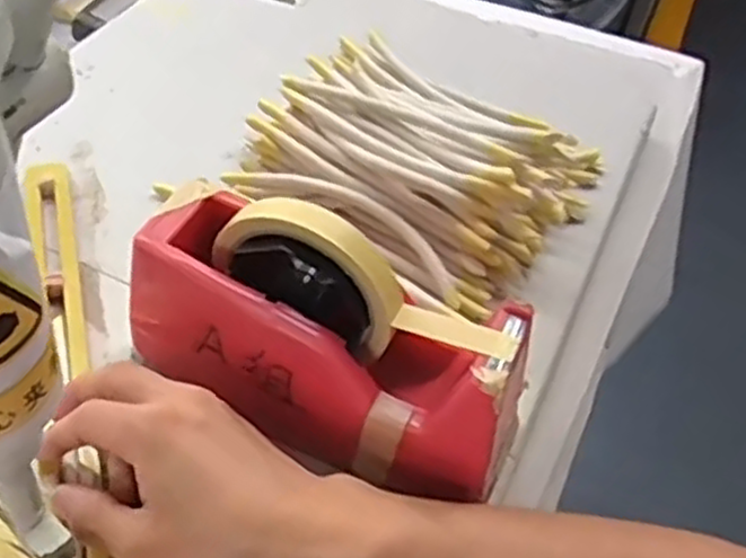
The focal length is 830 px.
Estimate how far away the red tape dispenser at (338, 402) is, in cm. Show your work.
Endpoints: (131, 273), (515, 423)
True size ≈ 20.5 cm
Size in the image = √((515 - 131)² + (423 - 273)²) = 412 px
Distance = focal length × true size / size in the image = 830 × 20.5 / 412 = 41.3 cm
